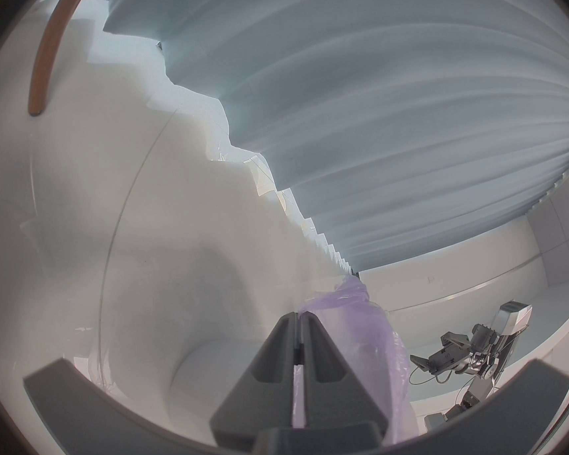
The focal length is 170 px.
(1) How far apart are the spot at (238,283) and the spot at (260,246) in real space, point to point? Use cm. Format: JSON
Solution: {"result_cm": 12}
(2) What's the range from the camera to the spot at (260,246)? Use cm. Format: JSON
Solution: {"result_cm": 43}
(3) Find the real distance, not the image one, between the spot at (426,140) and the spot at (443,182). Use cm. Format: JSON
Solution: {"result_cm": 34}
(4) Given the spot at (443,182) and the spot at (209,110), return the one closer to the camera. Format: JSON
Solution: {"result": "spot at (209,110)"}
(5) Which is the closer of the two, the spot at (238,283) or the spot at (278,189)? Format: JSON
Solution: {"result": "spot at (238,283)"}
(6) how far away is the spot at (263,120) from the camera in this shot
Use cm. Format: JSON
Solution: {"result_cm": 31}
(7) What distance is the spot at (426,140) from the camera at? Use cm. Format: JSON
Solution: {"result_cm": 36}
